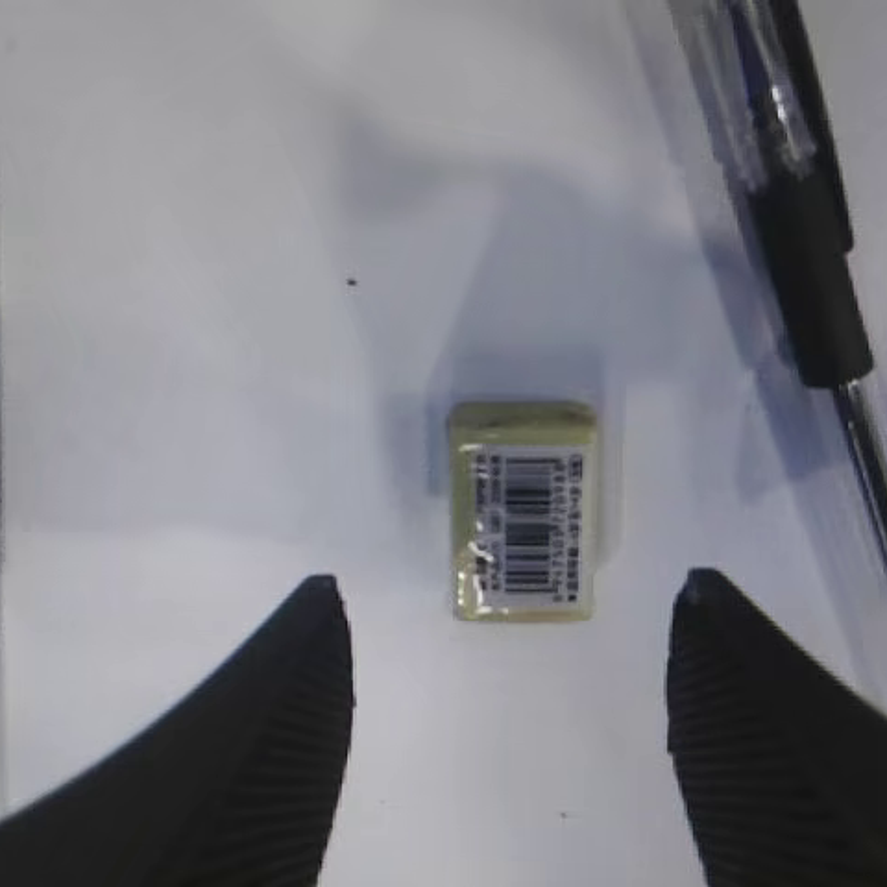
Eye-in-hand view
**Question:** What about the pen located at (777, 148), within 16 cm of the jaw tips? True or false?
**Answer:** True

